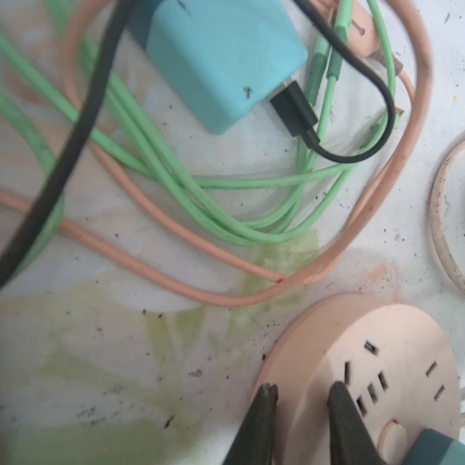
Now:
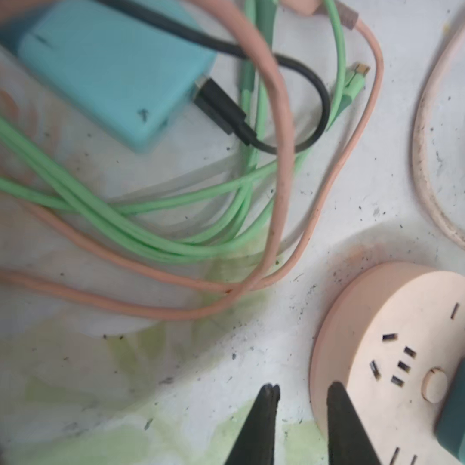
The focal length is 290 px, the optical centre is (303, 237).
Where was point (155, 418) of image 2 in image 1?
[177, 416]
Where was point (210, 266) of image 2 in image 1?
[257, 256]
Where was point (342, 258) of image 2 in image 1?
[368, 274]
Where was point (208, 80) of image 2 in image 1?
[293, 82]
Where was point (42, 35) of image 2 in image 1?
[183, 1]
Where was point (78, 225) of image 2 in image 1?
[143, 189]
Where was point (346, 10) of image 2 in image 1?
[394, 60]
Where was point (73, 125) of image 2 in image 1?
[159, 94]
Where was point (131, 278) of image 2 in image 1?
[182, 254]
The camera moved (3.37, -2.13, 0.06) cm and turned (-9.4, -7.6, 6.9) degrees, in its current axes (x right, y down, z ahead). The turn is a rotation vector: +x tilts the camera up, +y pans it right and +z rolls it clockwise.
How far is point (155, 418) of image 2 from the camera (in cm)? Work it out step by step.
In image 1: (177, 416)
Lens distortion: small, but non-square pixels can throw off triangulation
Depth by eye ≈ 11.1 cm
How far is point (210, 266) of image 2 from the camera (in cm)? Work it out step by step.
In image 1: (257, 256)
Lens distortion: small
With the camera's turn undone = (257, 256) rotated by (9.4, 7.6, -6.9) degrees = (296, 211)
Parallax in x = 296 − 210 = 86 px
Pixels from centre = 296 − 303 = -7 px
Depth = (focal length × move right − pixels from centre × move ahead) ÷ parallax = (290 × 3.37 − (-7) × 0.06) ÷ 86 = (977.3 − (-0.42)) ÷ 86 = 977.72 ÷ 86 = 11.4 cm
